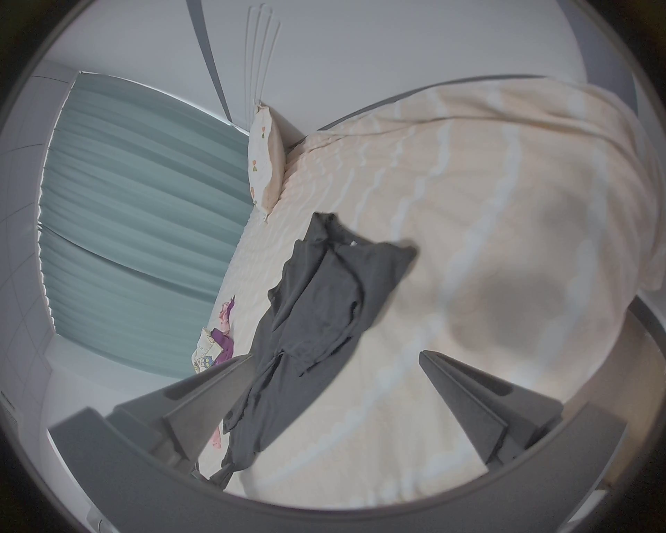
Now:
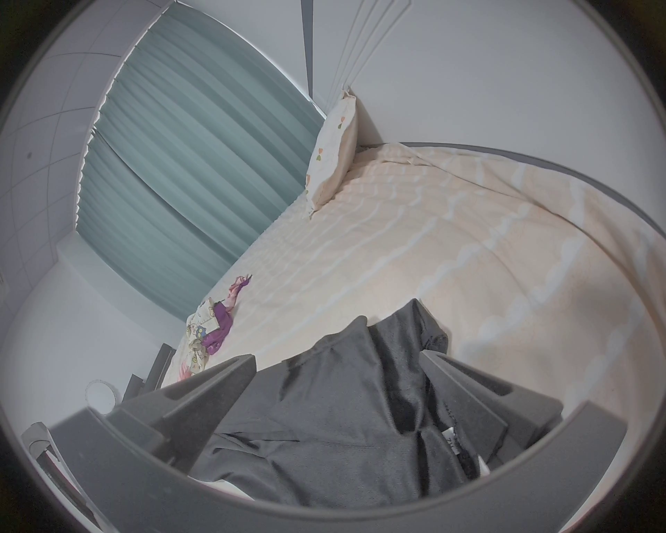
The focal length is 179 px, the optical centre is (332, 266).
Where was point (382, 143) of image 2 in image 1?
[304, 137]
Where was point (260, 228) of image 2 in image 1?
[227, 257]
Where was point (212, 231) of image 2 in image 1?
[184, 280]
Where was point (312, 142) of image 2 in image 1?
[245, 161]
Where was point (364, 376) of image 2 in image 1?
[338, 287]
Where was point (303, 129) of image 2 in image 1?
[233, 153]
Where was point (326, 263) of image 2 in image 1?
[290, 243]
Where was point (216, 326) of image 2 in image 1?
[220, 349]
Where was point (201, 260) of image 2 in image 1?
[183, 312]
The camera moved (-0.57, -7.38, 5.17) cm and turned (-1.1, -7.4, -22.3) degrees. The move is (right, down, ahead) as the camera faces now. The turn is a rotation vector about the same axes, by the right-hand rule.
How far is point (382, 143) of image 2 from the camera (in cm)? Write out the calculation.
In image 1: (304, 137)
Lens distortion: too large to triangulate
Estimated depth ≈ 54.5 cm
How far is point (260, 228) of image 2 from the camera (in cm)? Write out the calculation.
In image 1: (227, 257)
Lens distortion: too large to triangulate
Estimated depth ≈ 166.2 cm
